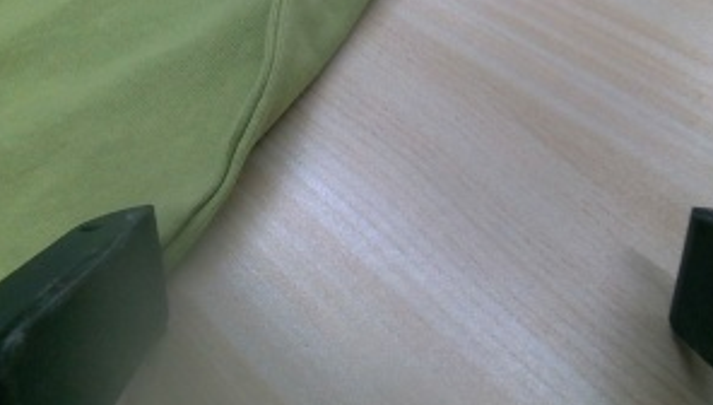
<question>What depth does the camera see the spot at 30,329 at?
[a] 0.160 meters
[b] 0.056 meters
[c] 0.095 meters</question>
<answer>b</answer>
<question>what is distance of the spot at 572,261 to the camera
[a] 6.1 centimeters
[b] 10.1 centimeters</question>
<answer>b</answer>
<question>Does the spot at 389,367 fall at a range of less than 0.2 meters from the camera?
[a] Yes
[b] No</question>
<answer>a</answer>
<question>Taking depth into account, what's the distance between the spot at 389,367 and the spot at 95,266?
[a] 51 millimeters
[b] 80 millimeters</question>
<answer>a</answer>
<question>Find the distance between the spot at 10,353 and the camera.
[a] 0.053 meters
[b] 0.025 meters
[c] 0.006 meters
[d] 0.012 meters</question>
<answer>a</answer>
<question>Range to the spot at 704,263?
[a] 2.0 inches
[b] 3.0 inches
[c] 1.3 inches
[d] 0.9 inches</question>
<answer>b</answer>
